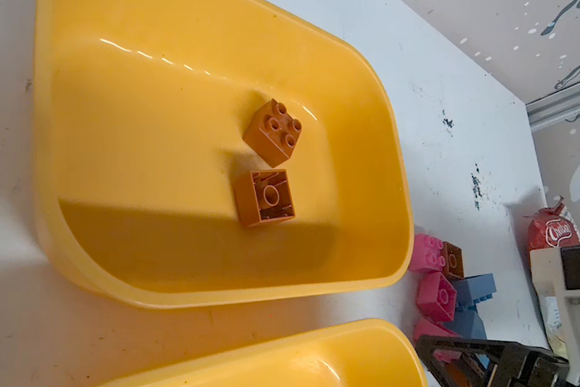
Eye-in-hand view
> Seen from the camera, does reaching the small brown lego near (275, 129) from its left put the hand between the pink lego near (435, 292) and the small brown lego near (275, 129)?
No.
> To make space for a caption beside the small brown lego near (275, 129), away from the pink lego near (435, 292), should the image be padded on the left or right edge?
Left.
